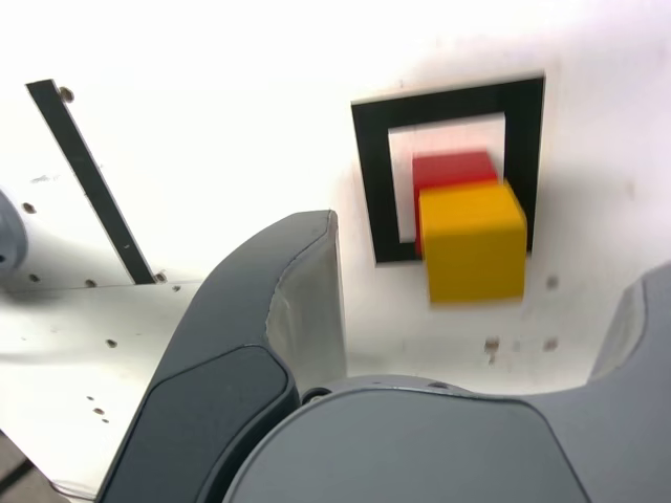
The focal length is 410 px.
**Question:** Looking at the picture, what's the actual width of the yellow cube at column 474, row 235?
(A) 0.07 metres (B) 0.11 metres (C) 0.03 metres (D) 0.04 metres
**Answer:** D

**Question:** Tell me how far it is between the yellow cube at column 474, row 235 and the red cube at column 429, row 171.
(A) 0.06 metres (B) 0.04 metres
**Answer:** A

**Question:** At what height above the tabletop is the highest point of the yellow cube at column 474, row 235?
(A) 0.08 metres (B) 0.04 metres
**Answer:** A

